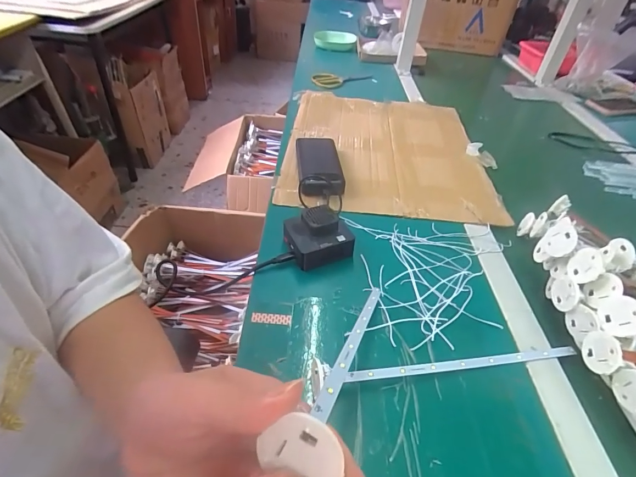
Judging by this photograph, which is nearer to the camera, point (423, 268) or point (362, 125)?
point (423, 268)

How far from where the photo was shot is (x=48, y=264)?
0.914 feet

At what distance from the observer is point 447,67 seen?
4.155 feet

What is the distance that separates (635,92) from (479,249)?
118.1 centimetres

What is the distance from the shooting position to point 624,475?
1.044 ft

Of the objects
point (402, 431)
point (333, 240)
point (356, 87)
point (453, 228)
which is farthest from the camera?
point (356, 87)

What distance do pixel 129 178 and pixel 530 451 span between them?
7.305 ft

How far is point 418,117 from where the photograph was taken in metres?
0.838

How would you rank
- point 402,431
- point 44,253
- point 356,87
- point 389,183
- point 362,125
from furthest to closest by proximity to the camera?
point 356,87, point 362,125, point 389,183, point 402,431, point 44,253

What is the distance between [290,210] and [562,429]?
40.6 cm

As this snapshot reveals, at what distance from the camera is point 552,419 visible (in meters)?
0.337

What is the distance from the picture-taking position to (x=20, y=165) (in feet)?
0.869

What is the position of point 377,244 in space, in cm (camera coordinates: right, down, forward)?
(8.4, 0.8, 50.4)

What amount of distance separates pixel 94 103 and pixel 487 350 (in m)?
2.123

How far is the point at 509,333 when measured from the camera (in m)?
0.401

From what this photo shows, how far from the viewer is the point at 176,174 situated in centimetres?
202.6

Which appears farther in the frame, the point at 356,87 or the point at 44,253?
the point at 356,87

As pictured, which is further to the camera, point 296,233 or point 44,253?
point 296,233

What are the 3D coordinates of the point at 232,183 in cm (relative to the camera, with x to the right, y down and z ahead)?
(-33.3, -21.5, 139.4)

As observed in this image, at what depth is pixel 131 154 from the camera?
204.3 cm

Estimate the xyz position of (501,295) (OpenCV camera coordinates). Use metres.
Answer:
(0.231, 0.072, 0.451)

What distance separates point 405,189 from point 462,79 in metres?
0.775

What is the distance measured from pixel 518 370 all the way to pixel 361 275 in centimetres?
19.6
